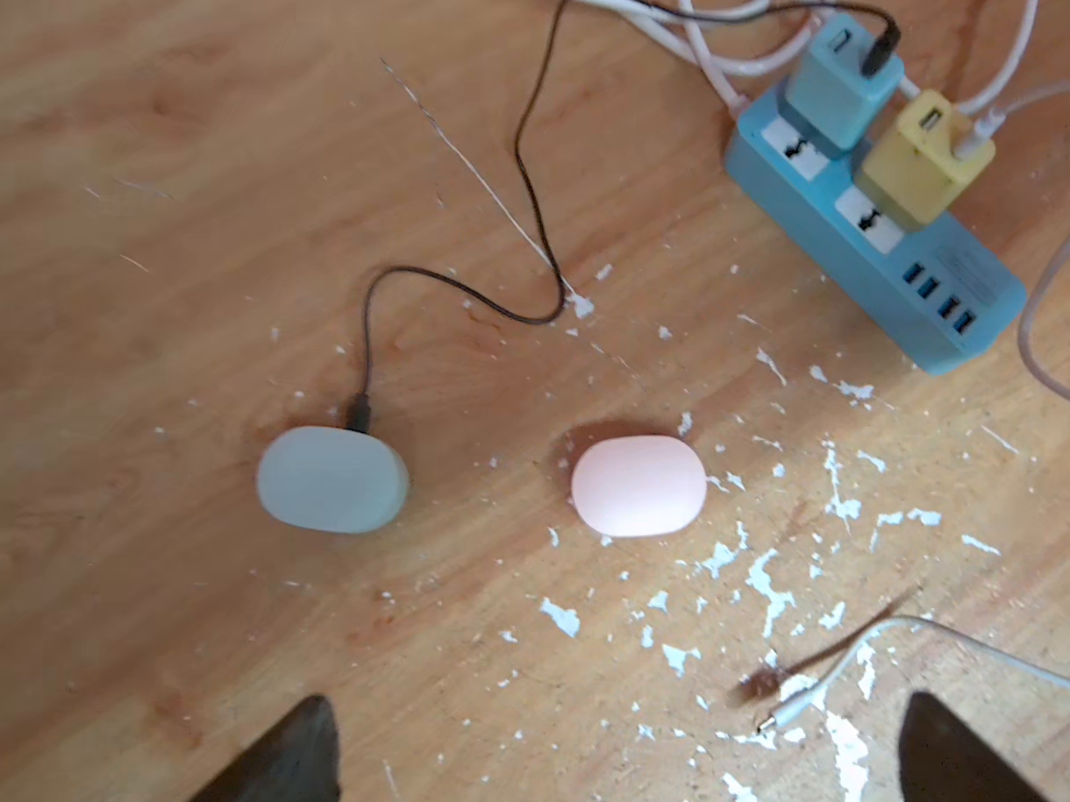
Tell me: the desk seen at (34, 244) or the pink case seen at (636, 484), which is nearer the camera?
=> The nearer one is the pink case.
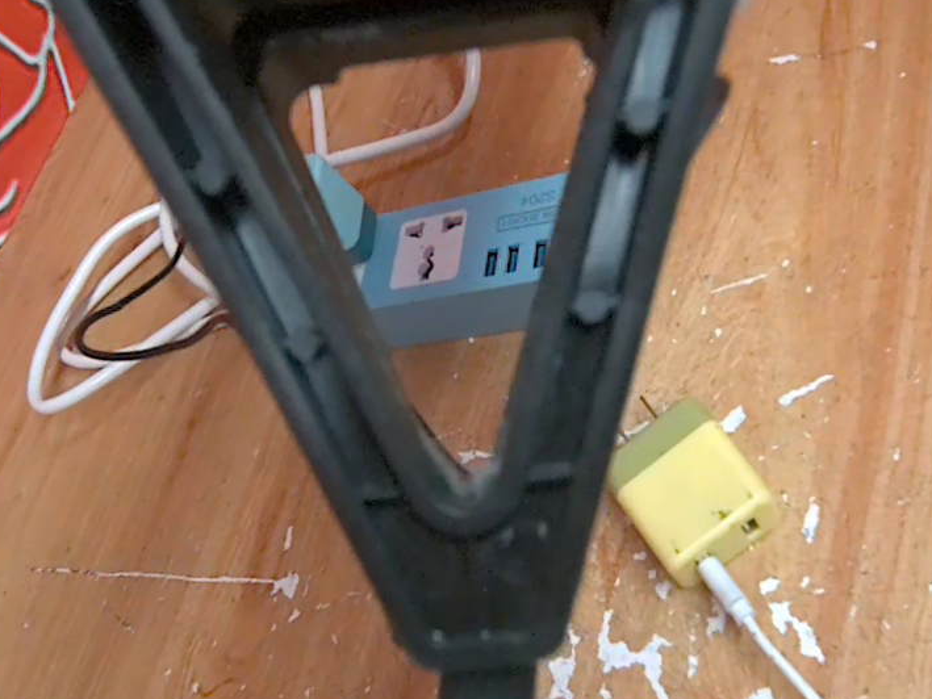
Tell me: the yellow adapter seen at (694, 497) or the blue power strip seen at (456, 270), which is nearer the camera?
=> The nearer one is the yellow adapter.
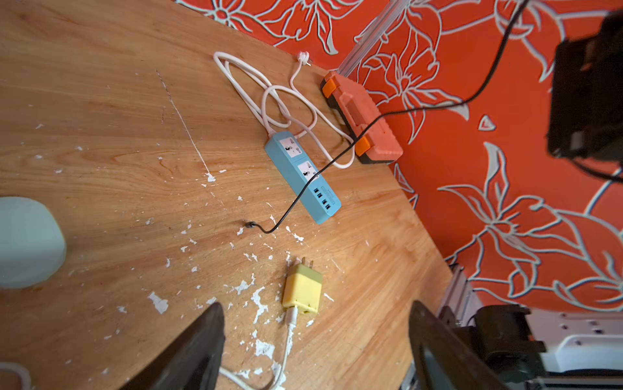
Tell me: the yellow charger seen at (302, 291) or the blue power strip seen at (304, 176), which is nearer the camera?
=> The nearer one is the yellow charger.
